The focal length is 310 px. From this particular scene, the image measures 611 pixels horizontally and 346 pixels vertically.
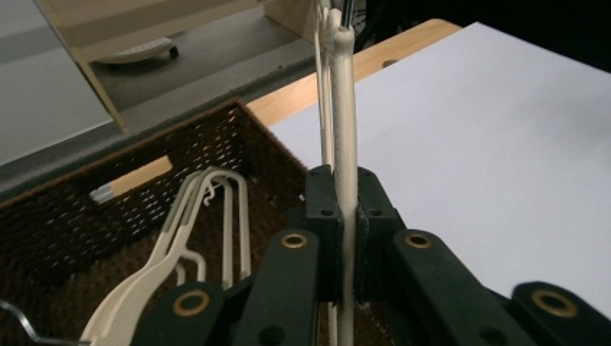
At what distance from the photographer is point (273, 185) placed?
359 millimetres

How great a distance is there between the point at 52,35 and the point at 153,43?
0.658 meters

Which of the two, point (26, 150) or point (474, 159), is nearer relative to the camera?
point (474, 159)

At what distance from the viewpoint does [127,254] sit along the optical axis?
0.349 metres

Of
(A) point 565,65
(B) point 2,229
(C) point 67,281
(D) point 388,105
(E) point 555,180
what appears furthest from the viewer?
(A) point 565,65

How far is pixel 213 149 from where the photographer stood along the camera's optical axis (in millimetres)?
362

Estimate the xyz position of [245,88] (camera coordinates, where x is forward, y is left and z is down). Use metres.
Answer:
(1.567, 0.302, -0.423)

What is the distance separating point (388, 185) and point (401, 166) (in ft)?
0.133

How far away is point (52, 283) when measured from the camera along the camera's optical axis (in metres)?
0.322

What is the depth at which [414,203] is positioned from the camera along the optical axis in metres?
0.391

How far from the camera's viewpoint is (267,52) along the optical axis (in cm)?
178.4

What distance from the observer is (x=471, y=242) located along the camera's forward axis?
355 mm

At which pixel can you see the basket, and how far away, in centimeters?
(71, 216), 30.0 centimeters

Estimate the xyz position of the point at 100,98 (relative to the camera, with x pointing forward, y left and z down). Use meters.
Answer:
(1.259, 0.835, -0.302)

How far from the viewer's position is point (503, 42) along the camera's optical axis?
64.2cm

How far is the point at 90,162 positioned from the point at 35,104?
26.5 cm

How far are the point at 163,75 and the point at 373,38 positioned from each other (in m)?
1.136

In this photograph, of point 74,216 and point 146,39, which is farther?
point 146,39
